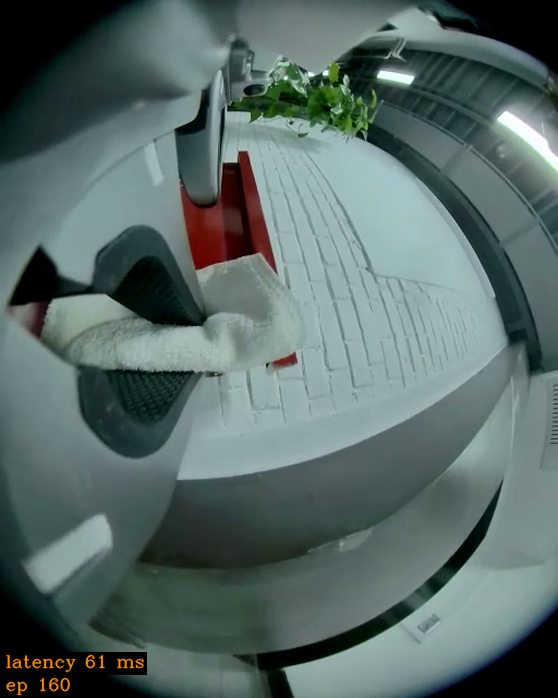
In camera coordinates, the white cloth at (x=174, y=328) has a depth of 8 centimetres.
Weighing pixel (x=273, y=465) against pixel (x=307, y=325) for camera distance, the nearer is pixel (x=273, y=465).
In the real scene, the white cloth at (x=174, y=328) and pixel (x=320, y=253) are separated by 51 centimetres, point to point.
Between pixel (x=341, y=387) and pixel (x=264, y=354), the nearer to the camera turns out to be pixel (x=264, y=354).
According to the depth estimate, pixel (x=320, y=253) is 47 centimetres from the camera.
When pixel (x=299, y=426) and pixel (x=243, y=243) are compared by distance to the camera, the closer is pixel (x=243, y=243).
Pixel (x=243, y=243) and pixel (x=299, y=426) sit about 35 centimetres from each other.
